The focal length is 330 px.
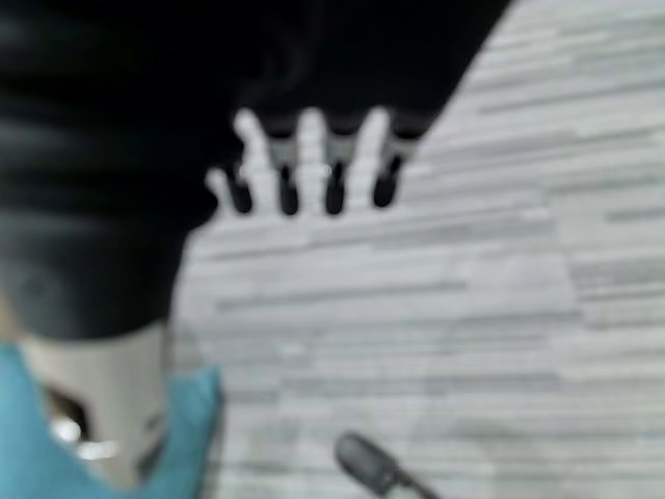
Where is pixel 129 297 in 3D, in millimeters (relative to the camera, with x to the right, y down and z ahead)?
(-41, 7, 72)

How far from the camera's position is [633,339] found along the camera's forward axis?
0.467 metres

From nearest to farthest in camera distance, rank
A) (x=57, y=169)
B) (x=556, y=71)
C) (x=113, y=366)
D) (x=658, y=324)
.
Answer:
(x=57, y=169)
(x=113, y=366)
(x=658, y=324)
(x=556, y=71)

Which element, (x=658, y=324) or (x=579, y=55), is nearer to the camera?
(x=658, y=324)

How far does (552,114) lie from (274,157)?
28.17 inches

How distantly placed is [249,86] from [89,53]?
2.5 centimetres

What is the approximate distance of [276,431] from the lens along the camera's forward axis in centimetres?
53.8

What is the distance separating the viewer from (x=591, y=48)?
0.649m

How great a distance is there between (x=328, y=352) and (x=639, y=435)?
17.17 inches

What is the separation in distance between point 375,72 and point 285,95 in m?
0.021

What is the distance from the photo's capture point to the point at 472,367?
0.506 metres

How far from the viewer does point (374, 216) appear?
2.087 ft

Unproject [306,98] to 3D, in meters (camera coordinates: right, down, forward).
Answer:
(-0.003, -0.040, 0.078)

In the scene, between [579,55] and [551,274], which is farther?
[579,55]

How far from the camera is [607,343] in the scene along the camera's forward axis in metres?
0.473

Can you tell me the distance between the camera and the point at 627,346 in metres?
0.466

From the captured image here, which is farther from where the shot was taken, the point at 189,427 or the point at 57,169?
the point at 189,427

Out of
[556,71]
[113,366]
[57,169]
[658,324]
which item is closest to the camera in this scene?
[57,169]

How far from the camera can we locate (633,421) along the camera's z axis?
43.4cm

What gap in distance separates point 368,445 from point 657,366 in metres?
0.418

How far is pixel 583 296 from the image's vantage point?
0.503 metres

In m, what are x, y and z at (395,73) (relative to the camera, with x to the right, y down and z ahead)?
(0.017, -0.042, 0.072)

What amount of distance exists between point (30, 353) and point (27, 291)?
2.1 centimetres
